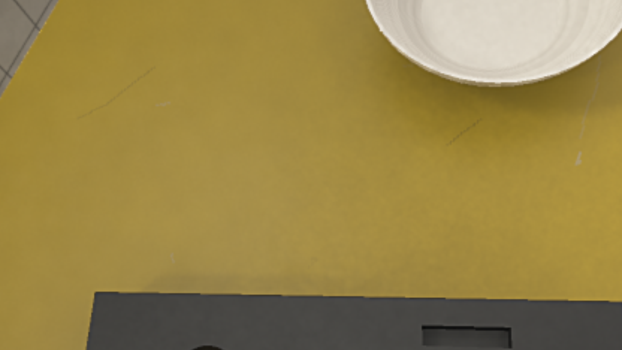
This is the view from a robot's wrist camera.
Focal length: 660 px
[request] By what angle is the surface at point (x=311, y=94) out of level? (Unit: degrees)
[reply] 0 deg
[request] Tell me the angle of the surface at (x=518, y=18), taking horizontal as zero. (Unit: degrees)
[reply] 0 deg
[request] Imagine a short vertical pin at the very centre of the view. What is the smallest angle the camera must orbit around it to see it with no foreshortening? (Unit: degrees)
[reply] 65 deg
